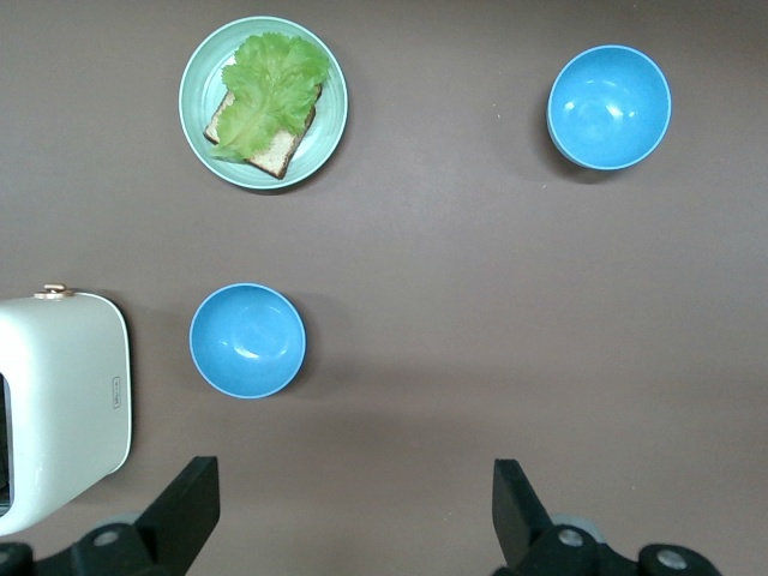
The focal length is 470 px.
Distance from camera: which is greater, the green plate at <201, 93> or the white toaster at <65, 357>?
the green plate

